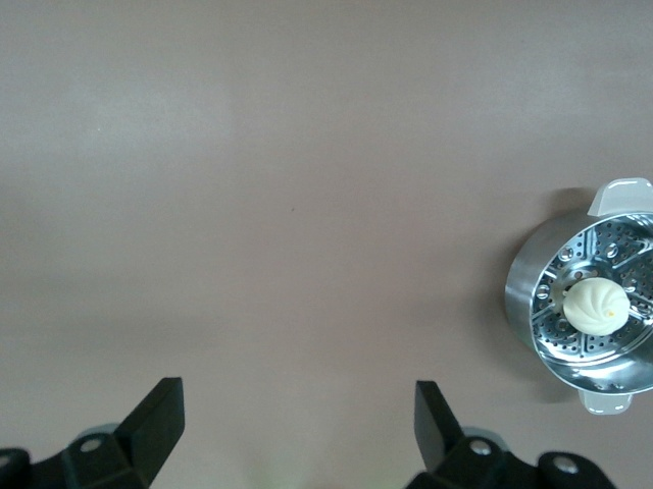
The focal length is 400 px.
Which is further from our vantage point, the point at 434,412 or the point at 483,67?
the point at 483,67

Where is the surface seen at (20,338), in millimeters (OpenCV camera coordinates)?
(-464, 140, 589)

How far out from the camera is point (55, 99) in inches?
20.22

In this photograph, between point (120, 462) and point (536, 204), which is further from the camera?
point (536, 204)

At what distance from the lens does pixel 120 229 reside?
1.804 ft

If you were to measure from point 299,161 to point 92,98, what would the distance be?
0.283 meters

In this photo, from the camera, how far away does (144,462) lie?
11.9 cm

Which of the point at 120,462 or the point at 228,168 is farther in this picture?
the point at 228,168

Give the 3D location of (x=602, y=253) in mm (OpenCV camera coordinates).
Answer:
(377, 10, 539)

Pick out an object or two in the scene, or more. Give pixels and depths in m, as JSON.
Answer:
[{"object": "perforated steel steamer pot", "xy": [531, 305], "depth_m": 0.484}, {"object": "white bun", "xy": [593, 303], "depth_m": 0.514}]

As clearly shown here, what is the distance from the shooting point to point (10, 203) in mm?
545

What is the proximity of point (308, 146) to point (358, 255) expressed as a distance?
0.163 metres

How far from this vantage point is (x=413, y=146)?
51.9 centimetres

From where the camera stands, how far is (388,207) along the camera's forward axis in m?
0.537

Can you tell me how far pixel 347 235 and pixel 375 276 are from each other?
71 mm

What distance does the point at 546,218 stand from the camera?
1.762 ft

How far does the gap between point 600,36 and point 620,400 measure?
474mm

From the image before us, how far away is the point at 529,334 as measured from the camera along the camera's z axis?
50.9 centimetres
